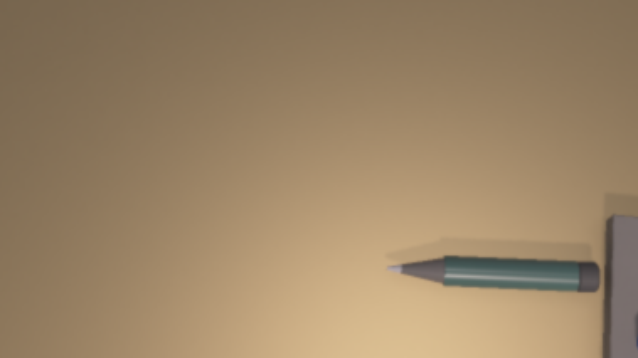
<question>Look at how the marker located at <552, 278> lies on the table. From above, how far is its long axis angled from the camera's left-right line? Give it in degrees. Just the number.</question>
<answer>3</answer>
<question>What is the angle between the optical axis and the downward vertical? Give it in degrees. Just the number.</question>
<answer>15</answer>
